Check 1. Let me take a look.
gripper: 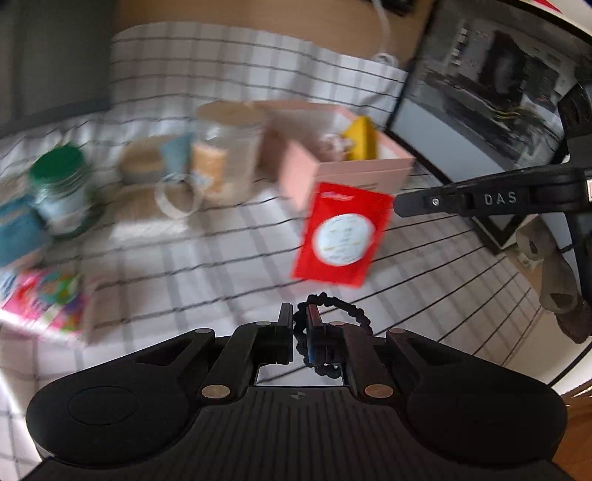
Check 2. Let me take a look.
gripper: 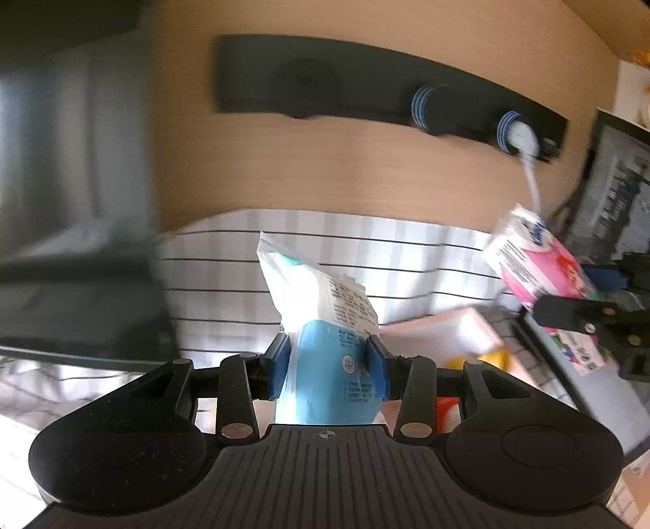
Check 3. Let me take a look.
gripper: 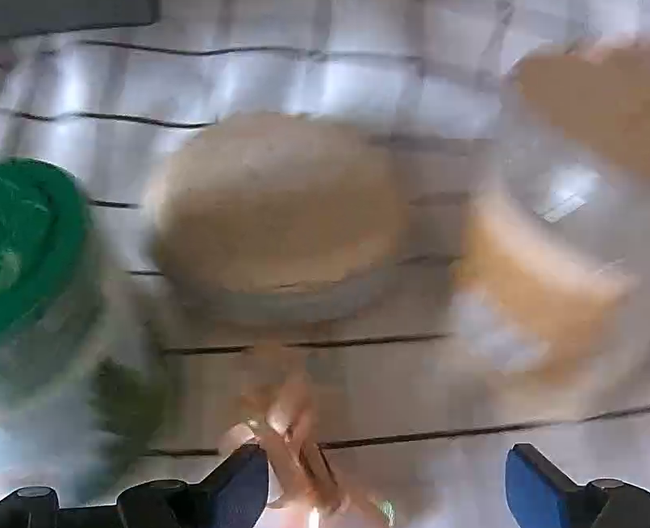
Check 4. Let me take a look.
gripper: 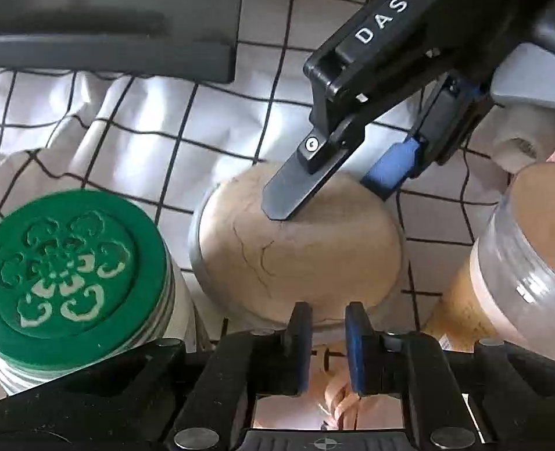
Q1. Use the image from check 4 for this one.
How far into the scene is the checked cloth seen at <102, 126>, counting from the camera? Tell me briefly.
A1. Somewhere near 236 mm.

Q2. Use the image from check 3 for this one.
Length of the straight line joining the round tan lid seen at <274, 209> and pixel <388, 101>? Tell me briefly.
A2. Roughly 114 mm.

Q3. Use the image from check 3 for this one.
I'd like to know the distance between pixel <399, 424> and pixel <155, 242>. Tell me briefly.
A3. It comes to 111 mm.

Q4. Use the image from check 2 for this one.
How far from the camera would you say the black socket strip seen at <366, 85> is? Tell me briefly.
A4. Somewhere near 276 mm.

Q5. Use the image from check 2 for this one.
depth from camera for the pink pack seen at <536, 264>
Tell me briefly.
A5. About 137 mm from the camera.

